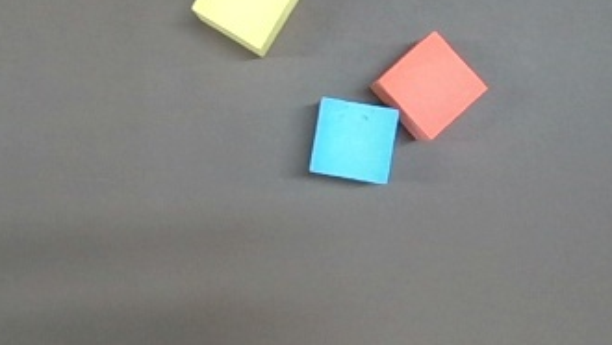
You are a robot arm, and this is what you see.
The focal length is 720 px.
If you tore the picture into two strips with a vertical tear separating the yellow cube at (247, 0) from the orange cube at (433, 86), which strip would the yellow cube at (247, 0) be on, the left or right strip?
left
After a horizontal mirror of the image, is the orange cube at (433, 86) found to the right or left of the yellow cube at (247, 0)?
left
